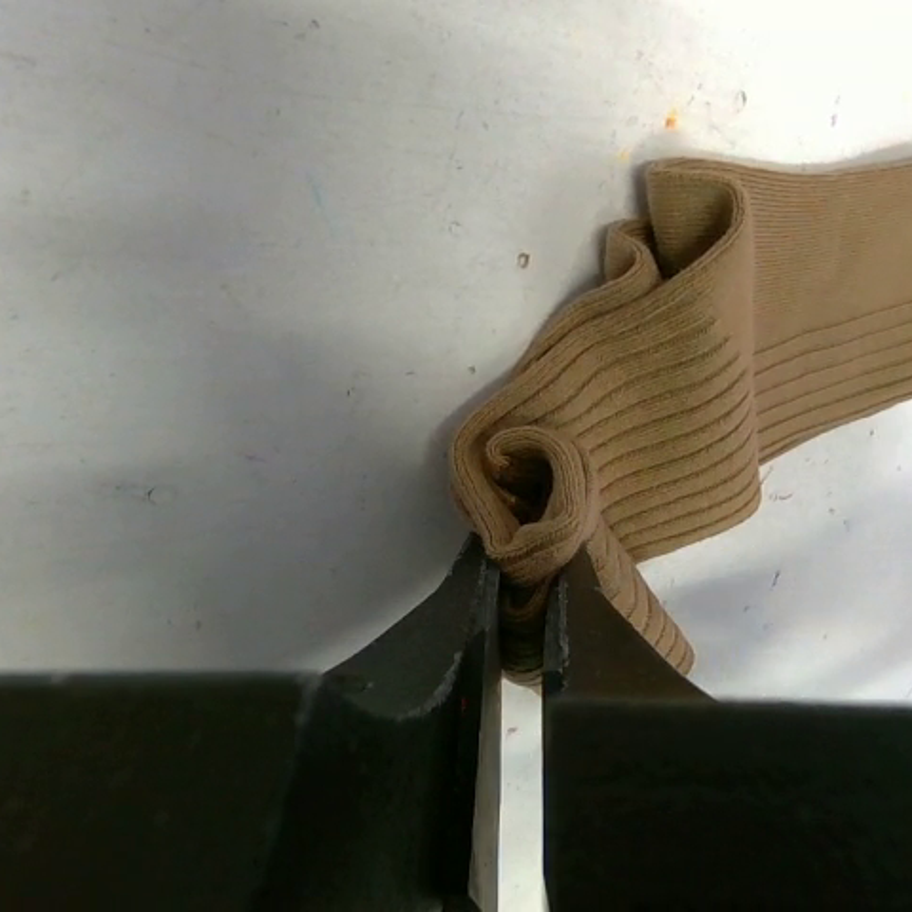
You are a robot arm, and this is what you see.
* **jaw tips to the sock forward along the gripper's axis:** 0.070 meters
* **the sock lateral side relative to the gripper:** Right
